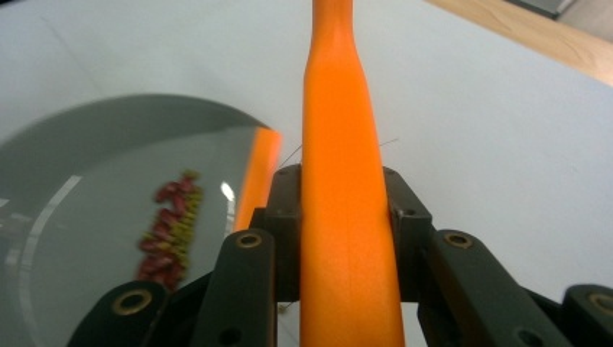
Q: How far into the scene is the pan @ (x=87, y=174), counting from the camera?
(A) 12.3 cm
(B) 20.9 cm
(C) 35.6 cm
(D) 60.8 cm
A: B
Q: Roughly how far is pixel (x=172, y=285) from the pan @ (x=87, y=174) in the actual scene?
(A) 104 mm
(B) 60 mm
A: A
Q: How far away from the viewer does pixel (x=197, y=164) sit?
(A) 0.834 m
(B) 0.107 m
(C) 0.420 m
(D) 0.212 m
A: D
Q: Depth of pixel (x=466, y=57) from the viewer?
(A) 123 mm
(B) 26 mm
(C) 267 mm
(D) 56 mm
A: C
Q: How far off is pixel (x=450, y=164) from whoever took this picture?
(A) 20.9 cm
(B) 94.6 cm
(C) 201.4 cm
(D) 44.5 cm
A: A
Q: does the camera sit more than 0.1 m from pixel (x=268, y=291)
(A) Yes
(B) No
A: B
